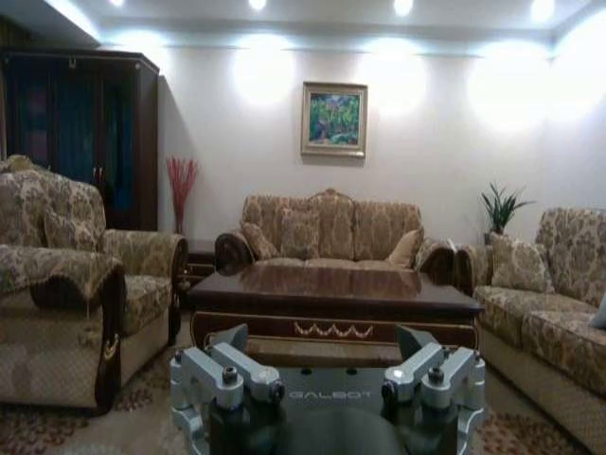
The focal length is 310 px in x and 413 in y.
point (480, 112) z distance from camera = 355.6cm
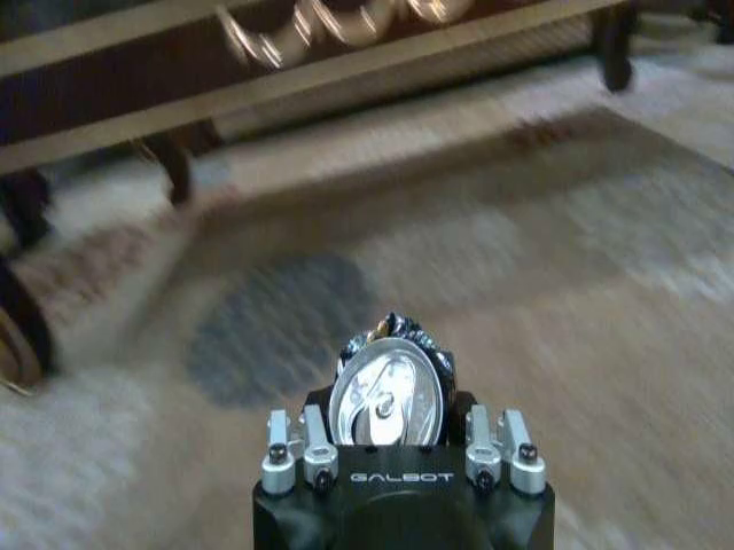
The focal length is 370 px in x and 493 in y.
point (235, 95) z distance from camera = 50.5cm
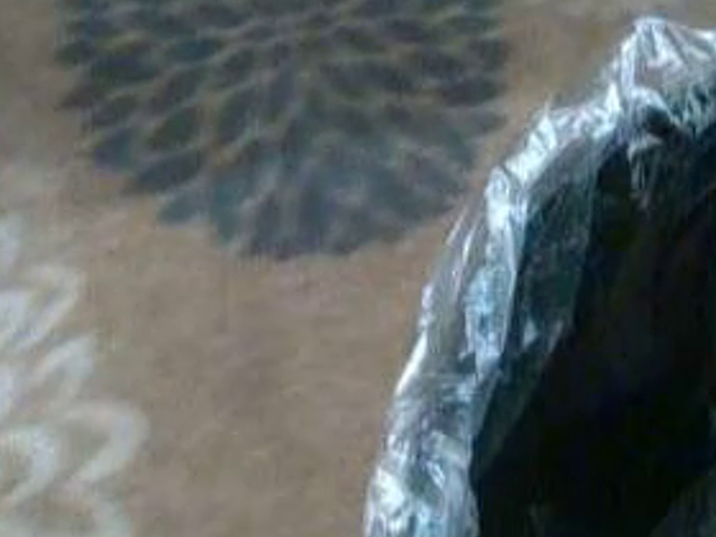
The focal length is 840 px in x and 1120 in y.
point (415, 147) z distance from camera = 63.7cm
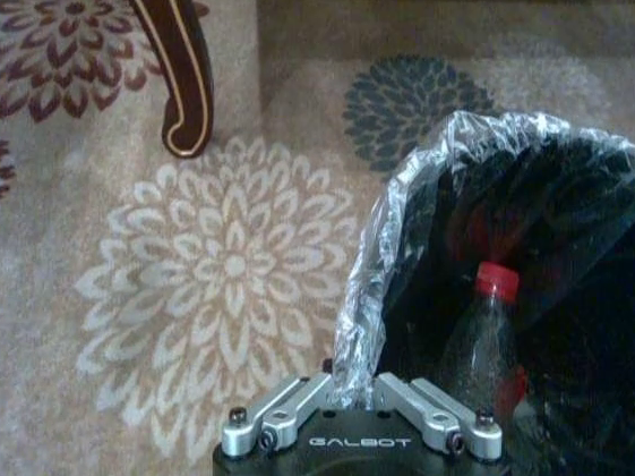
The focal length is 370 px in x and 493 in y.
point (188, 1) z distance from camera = 52.6cm
